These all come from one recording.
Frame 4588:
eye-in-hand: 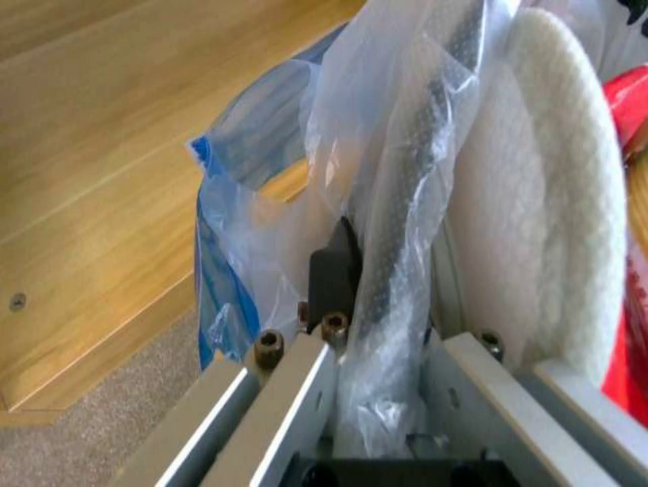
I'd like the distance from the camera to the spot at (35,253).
Around 0.327 meters
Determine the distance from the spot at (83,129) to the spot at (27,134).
Around 0.056 meters
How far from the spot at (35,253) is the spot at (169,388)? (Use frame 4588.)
Around 0.173 meters
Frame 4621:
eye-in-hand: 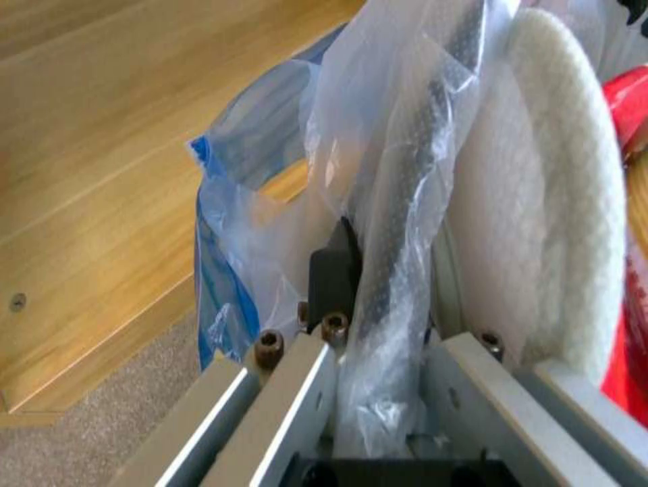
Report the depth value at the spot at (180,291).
Around 0.356 meters
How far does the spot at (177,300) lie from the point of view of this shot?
Around 0.365 meters
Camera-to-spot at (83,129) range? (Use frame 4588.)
Around 0.375 meters
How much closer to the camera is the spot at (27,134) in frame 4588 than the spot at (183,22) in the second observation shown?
0.072 meters
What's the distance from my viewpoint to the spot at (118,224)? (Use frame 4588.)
Around 0.350 meters
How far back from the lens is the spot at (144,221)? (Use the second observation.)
Around 0.353 meters
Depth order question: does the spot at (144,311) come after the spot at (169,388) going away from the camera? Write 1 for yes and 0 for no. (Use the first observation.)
0
